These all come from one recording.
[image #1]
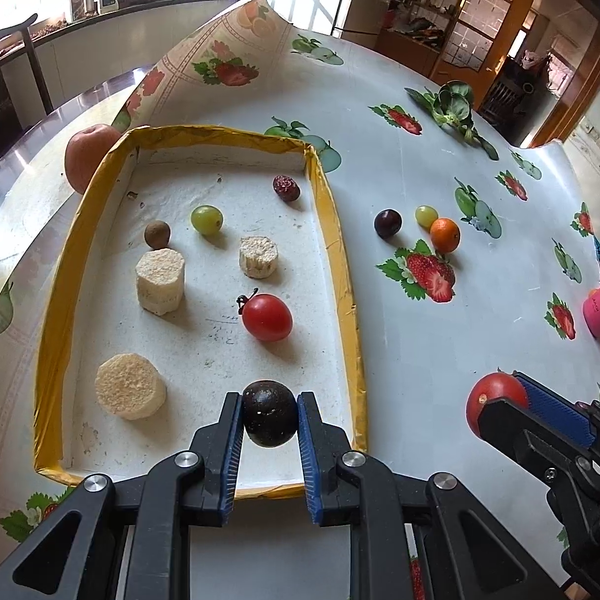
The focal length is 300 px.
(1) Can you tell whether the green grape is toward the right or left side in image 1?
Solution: right
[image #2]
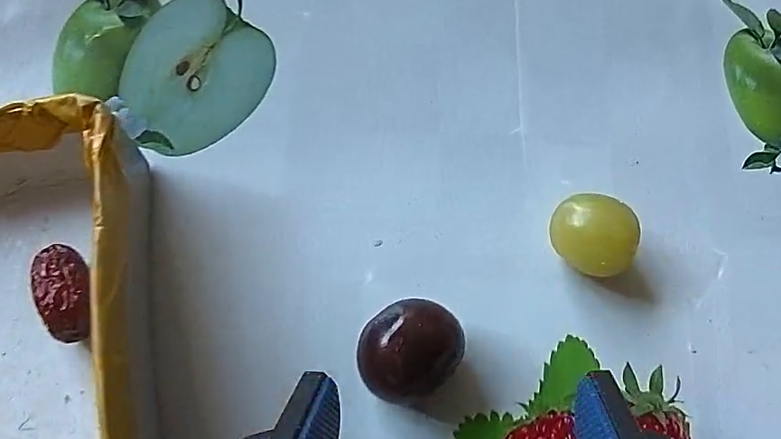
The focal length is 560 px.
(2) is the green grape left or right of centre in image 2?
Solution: right
